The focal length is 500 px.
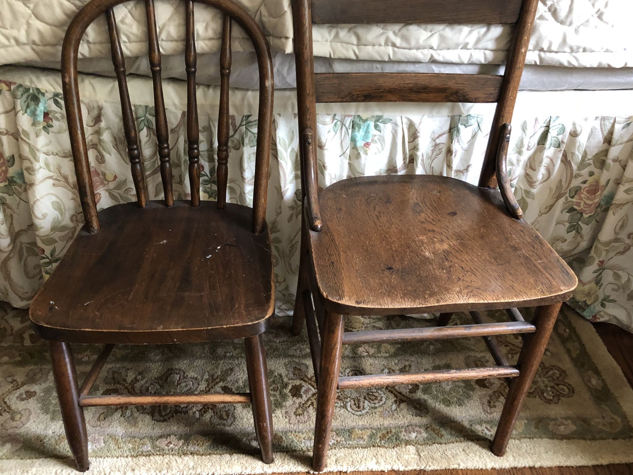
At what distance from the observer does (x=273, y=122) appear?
1.00 m

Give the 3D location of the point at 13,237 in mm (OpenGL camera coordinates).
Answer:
(-707, 1, -1159)

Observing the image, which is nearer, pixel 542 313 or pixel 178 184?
pixel 542 313

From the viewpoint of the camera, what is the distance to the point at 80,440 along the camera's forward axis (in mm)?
888

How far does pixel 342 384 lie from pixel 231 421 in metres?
0.32

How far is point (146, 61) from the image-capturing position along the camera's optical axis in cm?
94

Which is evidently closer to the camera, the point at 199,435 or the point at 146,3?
the point at 146,3

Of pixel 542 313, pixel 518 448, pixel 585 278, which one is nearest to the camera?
pixel 542 313

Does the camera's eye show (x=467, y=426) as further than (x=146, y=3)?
Yes

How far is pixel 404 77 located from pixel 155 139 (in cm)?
51

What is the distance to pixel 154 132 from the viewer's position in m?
1.01

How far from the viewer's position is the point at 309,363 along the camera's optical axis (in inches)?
45.7

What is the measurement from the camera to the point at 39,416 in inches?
40.4

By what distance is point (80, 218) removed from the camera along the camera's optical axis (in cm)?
111

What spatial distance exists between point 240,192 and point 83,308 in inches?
17.6

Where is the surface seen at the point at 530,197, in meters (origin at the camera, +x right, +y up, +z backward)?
(0.49, 0.09, -1.15)

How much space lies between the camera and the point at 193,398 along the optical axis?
83cm

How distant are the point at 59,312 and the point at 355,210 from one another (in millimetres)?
511

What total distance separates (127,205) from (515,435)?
913 millimetres

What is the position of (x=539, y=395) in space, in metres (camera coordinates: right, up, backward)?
(0.49, -0.35, -1.10)

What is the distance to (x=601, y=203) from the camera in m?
1.18

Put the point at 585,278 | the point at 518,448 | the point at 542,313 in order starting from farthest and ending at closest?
the point at 585,278 → the point at 518,448 → the point at 542,313

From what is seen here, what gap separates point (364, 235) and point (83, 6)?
0.61 m
